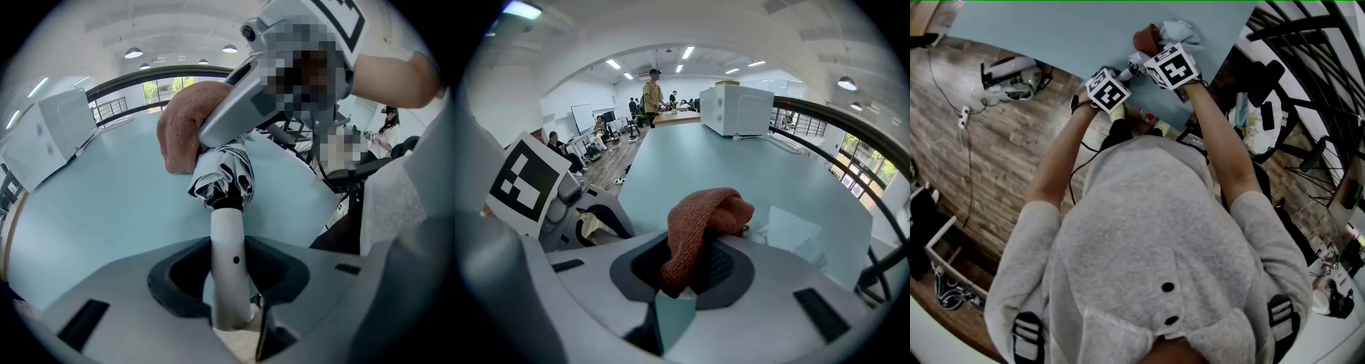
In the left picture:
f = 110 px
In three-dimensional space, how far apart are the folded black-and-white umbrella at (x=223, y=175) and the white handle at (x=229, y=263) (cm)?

7.7

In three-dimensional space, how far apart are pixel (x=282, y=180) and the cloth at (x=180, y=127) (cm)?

17.9

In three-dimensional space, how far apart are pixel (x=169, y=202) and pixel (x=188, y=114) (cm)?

10.7

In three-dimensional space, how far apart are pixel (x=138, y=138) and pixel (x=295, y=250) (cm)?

40.6

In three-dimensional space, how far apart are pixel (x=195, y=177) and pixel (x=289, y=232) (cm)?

12.9

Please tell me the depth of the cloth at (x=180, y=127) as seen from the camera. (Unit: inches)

3.6

